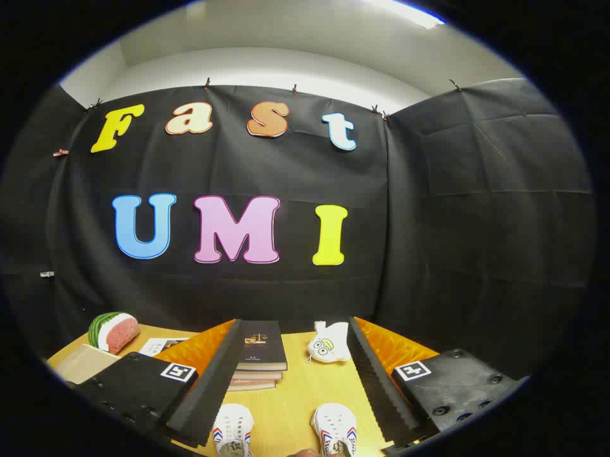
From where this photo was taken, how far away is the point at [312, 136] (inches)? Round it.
About 41 in from the camera.
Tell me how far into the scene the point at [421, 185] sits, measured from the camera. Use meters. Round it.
Somewhere near 1.01 m.
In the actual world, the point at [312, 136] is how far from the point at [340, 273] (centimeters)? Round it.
roughly 86 cm
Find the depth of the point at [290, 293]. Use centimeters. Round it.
Looks like 94 cm.
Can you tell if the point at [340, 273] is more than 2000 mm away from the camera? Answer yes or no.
no
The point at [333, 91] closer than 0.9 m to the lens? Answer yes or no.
no
